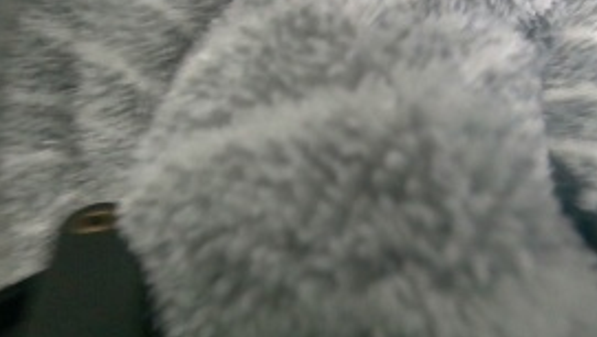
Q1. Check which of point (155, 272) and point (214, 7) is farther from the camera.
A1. point (214, 7)

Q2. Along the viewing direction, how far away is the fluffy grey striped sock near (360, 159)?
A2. 2.6 in

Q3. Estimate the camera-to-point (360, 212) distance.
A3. 2.5 in

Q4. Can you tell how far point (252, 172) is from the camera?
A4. 2.8 in

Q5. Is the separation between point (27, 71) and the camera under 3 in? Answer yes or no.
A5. no

